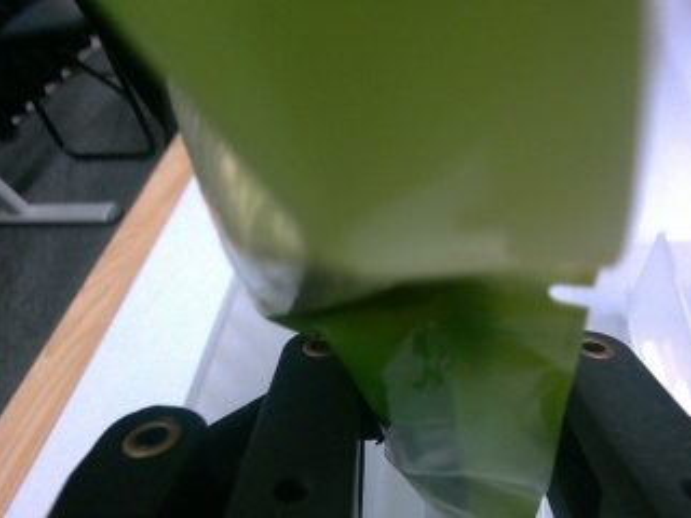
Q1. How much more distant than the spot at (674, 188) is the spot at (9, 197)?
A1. 1253 millimetres more distance.

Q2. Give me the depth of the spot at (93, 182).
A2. About 1641 millimetres from the camera.

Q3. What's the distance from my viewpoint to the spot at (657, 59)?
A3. 352 millimetres from the camera.

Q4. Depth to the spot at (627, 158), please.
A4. 288 millimetres.

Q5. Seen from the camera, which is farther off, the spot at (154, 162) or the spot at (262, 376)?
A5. The spot at (154, 162).

